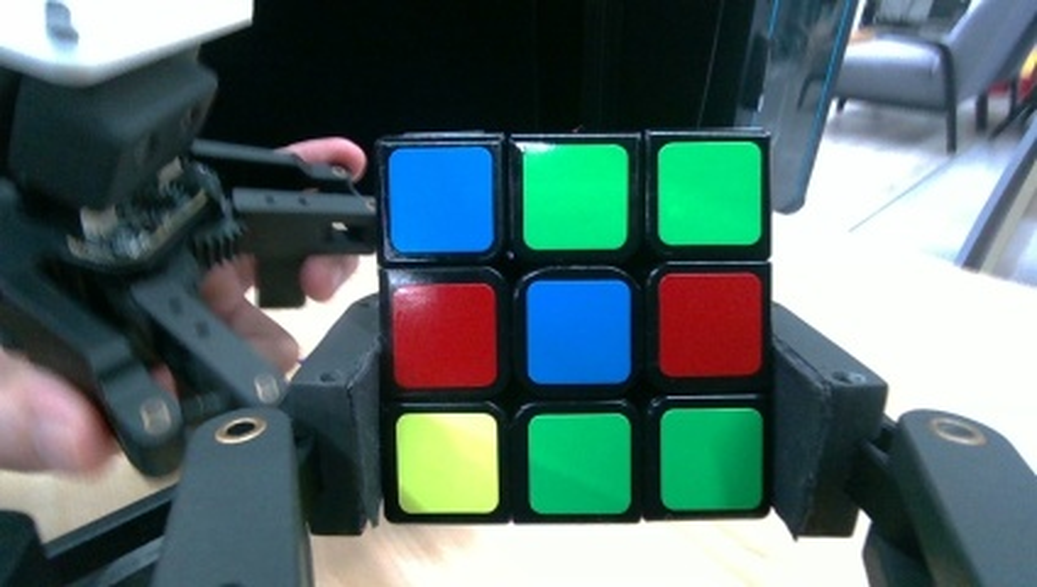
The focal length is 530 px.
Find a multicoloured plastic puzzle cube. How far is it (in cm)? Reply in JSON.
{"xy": [573, 250], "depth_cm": 7.8}
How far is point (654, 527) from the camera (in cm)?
23.6
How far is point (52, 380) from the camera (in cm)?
12.5
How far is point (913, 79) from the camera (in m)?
2.578
